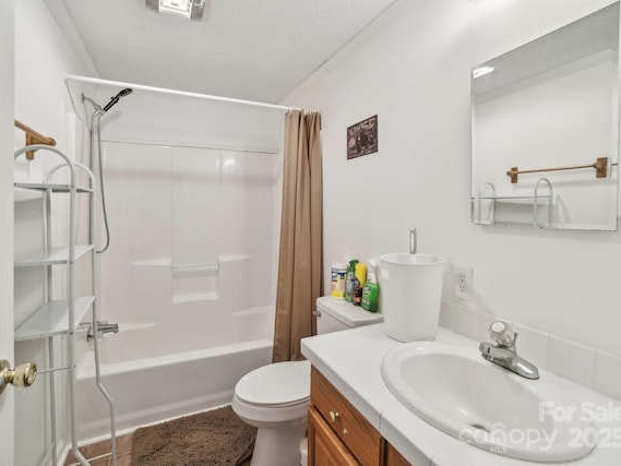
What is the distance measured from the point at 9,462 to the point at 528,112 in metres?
1.58

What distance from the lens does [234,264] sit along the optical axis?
268 cm

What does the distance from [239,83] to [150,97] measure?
0.74 metres

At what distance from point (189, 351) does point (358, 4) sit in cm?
238

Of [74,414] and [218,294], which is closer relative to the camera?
[74,414]

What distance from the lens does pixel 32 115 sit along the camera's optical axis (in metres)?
1.22

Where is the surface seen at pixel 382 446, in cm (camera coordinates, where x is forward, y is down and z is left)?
(73, 51, -17)

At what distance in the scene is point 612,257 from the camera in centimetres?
78

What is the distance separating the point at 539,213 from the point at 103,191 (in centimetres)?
250

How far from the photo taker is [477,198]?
1.09 m

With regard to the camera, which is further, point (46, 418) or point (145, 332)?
point (145, 332)

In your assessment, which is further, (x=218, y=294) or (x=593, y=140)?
(x=218, y=294)

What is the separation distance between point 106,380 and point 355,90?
2235 mm

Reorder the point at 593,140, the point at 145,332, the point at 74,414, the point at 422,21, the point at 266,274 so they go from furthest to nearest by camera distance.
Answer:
the point at 266,274 > the point at 145,332 > the point at 422,21 > the point at 74,414 > the point at 593,140

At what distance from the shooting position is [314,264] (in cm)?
201

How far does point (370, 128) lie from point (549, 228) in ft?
3.16

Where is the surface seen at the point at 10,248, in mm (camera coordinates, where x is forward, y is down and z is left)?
(635, 33, 643)

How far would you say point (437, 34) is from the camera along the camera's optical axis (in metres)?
1.24

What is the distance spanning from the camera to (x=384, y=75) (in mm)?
1509

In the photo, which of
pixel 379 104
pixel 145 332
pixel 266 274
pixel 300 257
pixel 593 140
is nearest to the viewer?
pixel 593 140

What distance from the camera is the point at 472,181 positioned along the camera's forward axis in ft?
3.61

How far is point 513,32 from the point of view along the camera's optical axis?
3.23ft

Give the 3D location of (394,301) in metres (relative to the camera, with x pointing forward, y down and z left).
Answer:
(1.08, 0.24, -0.29)
